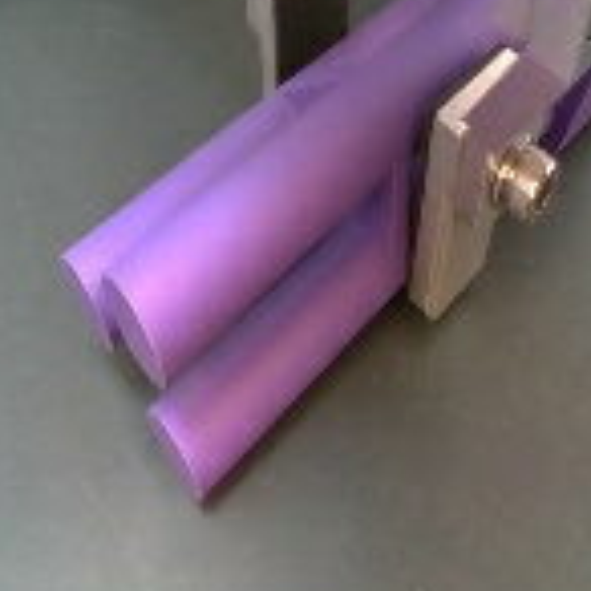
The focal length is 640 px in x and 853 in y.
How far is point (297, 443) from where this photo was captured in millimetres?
127

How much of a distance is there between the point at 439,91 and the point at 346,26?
38mm

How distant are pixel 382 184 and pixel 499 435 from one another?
0.05 metres

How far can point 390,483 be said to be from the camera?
0.12 m

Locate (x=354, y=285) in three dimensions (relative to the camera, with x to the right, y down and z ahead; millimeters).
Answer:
(12, -1, 129)

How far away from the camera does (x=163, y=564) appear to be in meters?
0.12

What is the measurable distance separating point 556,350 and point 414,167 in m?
0.05

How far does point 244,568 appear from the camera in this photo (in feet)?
0.38

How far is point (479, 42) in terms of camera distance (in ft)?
0.41

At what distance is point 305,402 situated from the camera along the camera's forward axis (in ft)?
0.43

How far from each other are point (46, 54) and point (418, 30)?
111mm

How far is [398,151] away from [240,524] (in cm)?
6.0

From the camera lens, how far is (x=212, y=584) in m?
0.11

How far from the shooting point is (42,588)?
4.43 inches

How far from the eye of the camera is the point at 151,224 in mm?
119

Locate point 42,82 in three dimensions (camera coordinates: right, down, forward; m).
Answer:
(-0.069, -0.043, 0.178)

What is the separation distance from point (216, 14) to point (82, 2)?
40 mm

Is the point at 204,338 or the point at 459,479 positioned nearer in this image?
the point at 204,338

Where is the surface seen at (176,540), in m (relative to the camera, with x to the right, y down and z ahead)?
(-0.022, 0.034, 0.117)

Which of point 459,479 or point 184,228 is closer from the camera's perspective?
point 184,228
